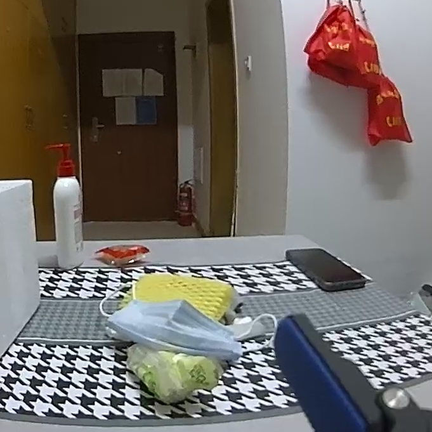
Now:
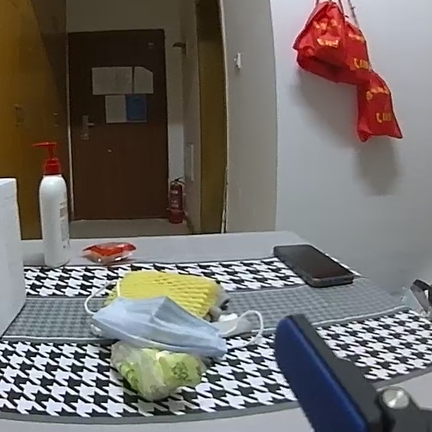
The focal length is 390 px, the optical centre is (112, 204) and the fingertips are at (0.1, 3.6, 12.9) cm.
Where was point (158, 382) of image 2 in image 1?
[175, 385]
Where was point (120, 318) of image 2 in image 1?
[136, 321]
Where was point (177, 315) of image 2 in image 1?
[194, 318]
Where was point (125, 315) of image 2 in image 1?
[141, 318]
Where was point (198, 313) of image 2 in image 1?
[214, 316]
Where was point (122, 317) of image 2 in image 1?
[138, 320]
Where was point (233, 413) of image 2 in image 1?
[248, 416]
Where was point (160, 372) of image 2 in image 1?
[177, 375]
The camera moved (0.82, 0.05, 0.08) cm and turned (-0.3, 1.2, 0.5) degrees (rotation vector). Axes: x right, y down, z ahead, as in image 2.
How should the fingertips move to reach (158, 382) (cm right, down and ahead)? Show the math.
In image 1: (175, 385)
Lens distortion: too large to triangulate
Estimated depth ≈ 27.1 cm
Right of the camera ≈ 3.4 cm
Down from the camera ≈ 13.5 cm
From the fingertips = (right, down, depth) - fingertips = (3.4, 13.5, 27.1) - (0.1, 3.6, 12.9) = (3.3, 9.9, 14.2) cm
Would closing now pinch that exact spot? no
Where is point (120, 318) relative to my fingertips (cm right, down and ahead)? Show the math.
In image 1: (136, 321)
Lens distortion: small
With the camera's turn undone = (136, 321) rotated by (0.3, -1.2, -0.5) degrees = (129, 318)
Shift in x = 129 - 120 = 9 px, too small to triangulate
Estimated depth ≈ 35.9 cm
Right of the camera ≈ 0.7 cm
Down from the camera ≈ 10.9 cm
From the fingertips = (right, down, depth) - fingertips = (0.7, 10.9, 35.9) - (0.1, 3.6, 12.9) = (0.6, 7.3, 23.0) cm
Would closing now pinch that exact spot? no
